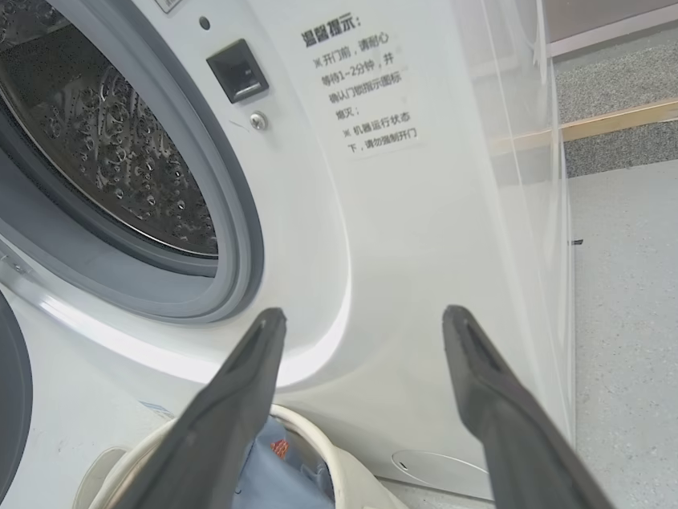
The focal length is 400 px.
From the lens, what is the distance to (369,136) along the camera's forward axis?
0.155m

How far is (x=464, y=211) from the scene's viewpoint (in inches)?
6.41

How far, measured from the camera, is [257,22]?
161mm

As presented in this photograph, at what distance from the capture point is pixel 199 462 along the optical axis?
65 mm

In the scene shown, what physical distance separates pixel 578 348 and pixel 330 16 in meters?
0.546

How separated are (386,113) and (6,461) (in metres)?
0.548

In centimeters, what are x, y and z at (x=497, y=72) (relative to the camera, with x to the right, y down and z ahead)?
(6.7, -7.7, 16.2)

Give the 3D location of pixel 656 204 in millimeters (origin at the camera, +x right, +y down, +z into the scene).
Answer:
(549, -87, 639)

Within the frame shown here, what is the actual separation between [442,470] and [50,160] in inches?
20.27

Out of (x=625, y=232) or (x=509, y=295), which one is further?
(x=625, y=232)

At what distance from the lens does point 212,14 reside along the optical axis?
166mm

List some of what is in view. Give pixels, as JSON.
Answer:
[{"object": "drum", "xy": [93, 135]}]

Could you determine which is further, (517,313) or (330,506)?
(330,506)

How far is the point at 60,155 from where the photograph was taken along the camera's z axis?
436 millimetres

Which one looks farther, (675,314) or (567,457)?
(675,314)

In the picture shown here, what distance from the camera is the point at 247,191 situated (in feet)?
0.772

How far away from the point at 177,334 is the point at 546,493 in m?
0.446

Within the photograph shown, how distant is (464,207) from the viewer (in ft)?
0.530
